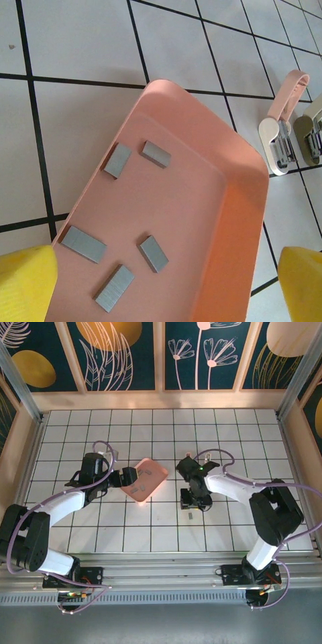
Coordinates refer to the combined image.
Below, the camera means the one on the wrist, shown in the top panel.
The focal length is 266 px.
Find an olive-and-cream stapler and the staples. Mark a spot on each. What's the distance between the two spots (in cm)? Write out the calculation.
Olive-and-cream stapler: at (313, 131), depth ≈ 34.5 cm
Staples: at (153, 253), depth ≈ 19.3 cm
Gap across the image ≈ 22.9 cm
Depth gap = 34.5 − 19.3 = 15.2 cm
Distance = √(gap across the image² + depth gap²) = √(22.9² + 15.2²) = 27.5 cm
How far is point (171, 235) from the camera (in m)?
0.208
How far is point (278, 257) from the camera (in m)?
0.270
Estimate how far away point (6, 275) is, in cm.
6.9
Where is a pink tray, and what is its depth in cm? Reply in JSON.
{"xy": [245, 201], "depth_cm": 23.0}
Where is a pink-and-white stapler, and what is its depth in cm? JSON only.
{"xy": [279, 137], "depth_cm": 29.9}
